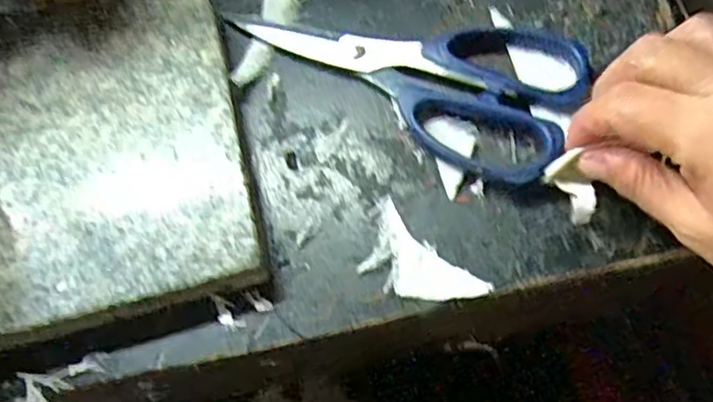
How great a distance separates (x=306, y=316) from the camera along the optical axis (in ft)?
0.891

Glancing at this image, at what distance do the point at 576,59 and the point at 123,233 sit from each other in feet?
0.724

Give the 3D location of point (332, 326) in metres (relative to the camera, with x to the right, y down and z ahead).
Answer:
(-0.010, 0.053, 0.269)

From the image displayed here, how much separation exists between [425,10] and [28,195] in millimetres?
215

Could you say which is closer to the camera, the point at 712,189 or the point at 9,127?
the point at 712,189

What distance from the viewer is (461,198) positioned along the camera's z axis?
284 mm

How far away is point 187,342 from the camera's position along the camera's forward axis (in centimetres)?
27.3

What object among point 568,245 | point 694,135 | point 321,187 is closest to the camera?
point 694,135

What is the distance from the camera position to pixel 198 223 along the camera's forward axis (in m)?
0.276

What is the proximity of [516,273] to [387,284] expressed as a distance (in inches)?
2.13

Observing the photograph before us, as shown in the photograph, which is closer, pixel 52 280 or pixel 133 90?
pixel 52 280

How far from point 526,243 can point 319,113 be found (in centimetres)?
11.8

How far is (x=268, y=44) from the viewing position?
1.098 ft

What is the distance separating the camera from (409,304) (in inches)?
10.54

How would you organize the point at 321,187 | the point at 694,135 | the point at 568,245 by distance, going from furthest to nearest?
the point at 321,187 → the point at 568,245 → the point at 694,135

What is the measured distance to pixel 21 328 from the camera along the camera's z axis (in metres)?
0.264

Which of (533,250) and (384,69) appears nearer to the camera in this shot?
(533,250)

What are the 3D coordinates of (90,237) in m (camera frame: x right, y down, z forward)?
(-0.117, 0.016, 0.279)

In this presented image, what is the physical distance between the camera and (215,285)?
0.882 ft

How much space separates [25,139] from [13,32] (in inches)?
2.80

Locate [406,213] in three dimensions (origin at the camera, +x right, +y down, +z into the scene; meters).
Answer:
(0.022, 0.006, 0.285)

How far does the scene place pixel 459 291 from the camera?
0.263m

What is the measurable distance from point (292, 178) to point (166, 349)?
3.73 inches
